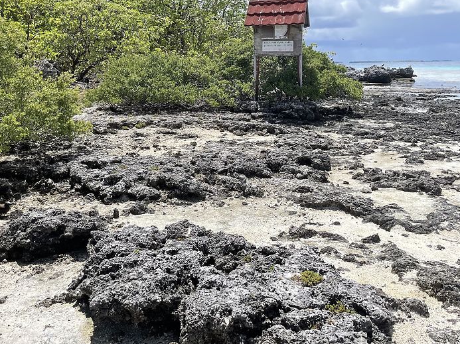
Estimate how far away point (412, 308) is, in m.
4.684
